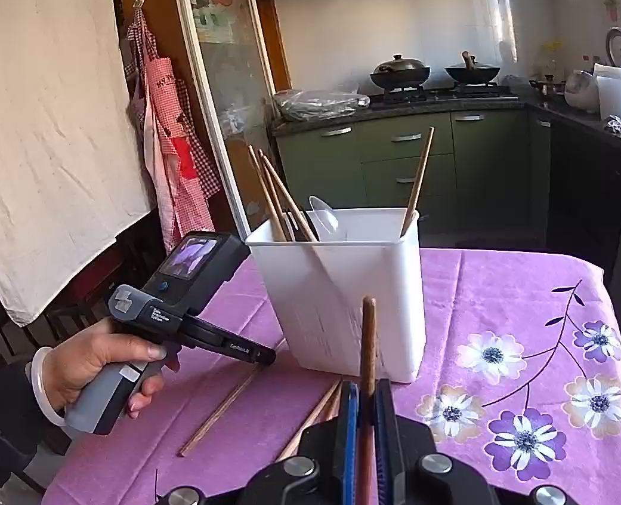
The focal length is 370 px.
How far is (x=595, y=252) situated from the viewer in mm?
1030

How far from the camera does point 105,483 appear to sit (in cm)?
29.7

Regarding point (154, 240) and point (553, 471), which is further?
point (154, 240)

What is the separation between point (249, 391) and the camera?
0.380 m

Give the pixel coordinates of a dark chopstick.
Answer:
[367, 341]

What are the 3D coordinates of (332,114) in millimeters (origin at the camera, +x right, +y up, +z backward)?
(97, 716, -1816)

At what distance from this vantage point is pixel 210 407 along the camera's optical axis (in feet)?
1.214

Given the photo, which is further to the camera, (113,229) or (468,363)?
(113,229)

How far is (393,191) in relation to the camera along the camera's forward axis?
1.874 m

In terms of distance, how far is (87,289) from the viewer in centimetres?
163.1

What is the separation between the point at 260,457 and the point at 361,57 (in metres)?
2.248

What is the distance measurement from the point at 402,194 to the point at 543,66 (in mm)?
1324

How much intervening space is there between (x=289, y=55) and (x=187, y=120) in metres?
1.144

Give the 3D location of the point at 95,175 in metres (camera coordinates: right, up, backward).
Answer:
(-0.732, 0.281, -1.076)

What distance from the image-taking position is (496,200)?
177.0cm

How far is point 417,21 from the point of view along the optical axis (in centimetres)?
186.0

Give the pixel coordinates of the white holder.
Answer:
(356,295)

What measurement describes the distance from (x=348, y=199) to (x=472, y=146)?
70.8cm

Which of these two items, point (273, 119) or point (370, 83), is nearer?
point (273, 119)
